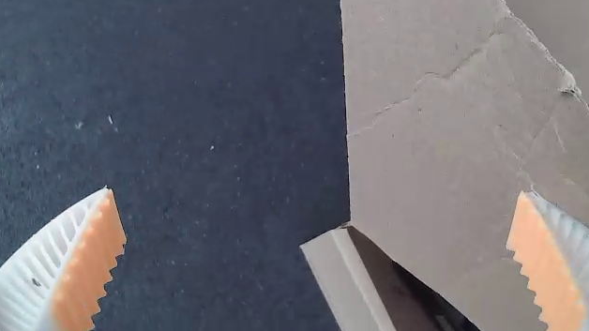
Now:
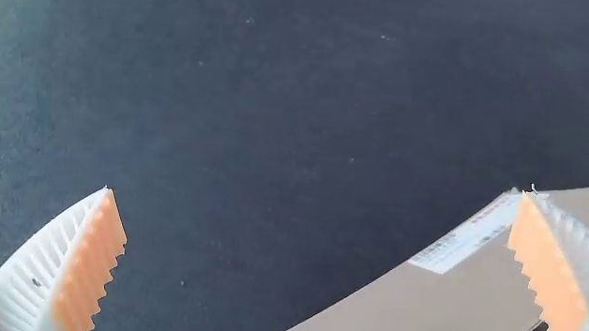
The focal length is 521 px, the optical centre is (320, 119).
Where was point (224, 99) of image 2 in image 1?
out of view
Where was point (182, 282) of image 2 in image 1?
[214, 148]
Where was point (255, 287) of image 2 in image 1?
[307, 158]
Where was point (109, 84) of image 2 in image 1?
out of view
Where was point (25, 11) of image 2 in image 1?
out of view
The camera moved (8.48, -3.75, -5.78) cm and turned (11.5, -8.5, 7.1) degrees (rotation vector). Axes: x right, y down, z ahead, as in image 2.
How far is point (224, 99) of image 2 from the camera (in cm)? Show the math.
Match in image 1: out of view, so can't triangulate
Estimated depth ≈ 41.1 cm
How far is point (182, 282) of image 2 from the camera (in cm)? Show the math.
Match in image 1: (214, 148)
Lens distortion: too large to triangulate
Estimated depth ≈ 33.2 cm
